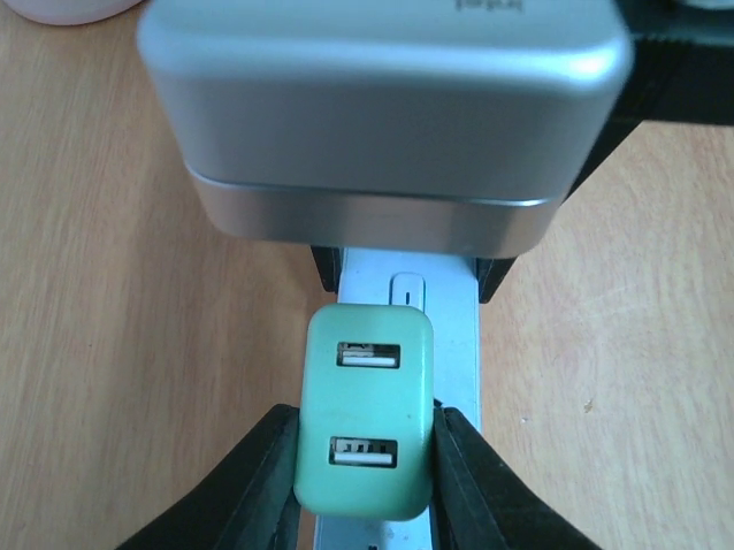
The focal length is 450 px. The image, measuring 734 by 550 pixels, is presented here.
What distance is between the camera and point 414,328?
0.090 meters

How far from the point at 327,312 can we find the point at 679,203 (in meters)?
0.160

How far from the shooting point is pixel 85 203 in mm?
190

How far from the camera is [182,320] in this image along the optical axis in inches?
6.75

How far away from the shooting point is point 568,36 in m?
0.034

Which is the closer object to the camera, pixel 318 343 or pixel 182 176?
pixel 318 343

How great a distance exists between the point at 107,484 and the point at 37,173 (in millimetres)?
137

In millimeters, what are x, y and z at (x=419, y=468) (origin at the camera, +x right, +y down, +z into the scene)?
(10, 35, 82)

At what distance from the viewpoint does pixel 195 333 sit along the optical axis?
17.0 cm

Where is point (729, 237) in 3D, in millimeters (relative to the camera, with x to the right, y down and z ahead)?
(138, -14, 171)

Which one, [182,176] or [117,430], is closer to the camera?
[117,430]

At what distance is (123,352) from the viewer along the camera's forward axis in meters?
0.169

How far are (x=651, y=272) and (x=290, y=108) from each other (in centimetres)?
17.4

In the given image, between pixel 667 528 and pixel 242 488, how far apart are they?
14.7 cm

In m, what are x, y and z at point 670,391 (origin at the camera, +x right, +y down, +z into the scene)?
(0.104, 0.040, 0.155)

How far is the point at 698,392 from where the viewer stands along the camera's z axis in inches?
6.07

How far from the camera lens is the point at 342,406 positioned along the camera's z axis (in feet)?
0.281

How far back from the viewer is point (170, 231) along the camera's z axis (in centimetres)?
18.3

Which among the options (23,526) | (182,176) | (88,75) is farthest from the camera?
(88,75)

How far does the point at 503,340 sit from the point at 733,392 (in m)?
0.078

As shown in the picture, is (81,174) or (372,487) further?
(81,174)

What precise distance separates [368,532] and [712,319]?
0.141 meters

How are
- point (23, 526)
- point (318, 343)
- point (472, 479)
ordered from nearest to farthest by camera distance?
point (472, 479), point (318, 343), point (23, 526)
